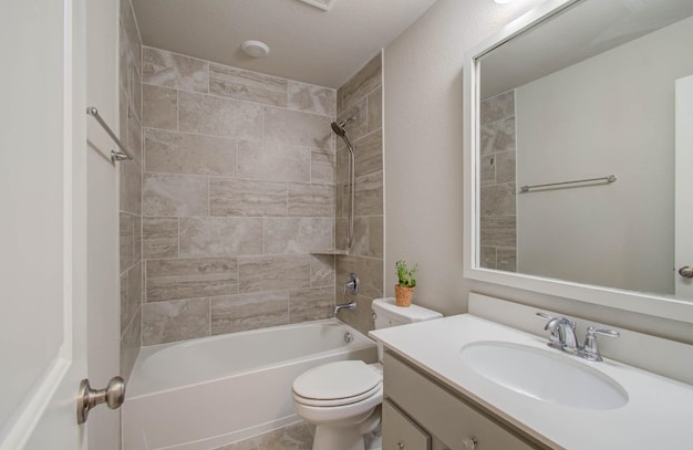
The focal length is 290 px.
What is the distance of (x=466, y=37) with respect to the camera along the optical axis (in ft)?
4.61

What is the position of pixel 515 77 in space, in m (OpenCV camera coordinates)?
(0.71, -0.62, 1.23)

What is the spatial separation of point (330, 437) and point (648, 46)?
1.89 metres

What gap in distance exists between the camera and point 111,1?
1206mm

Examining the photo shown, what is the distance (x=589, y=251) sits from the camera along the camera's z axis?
0.99 m

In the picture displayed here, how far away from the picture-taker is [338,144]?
2640mm

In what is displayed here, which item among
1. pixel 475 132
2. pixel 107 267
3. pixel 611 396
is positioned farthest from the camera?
pixel 475 132

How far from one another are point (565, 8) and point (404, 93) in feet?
2.87

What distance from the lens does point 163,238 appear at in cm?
205

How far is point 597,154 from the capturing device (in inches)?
38.5

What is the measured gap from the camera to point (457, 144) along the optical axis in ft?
4.81

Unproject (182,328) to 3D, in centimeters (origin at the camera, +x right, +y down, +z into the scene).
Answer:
(-119, 75, 212)

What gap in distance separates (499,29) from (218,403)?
7.56ft

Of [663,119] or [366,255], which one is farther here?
[366,255]

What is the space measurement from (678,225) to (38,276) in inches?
54.2

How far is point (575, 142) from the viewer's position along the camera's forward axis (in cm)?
104

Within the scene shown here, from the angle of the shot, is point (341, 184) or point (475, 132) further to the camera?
point (341, 184)

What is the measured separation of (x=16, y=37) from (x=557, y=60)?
144 centimetres

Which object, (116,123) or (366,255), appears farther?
(366,255)

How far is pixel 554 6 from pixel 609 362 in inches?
47.6

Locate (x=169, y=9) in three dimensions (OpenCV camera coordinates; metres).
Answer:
(-0.99, -1.22, 1.65)

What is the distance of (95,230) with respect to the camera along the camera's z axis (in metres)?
0.99

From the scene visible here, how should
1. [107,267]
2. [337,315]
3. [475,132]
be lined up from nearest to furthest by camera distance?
[107,267], [475,132], [337,315]
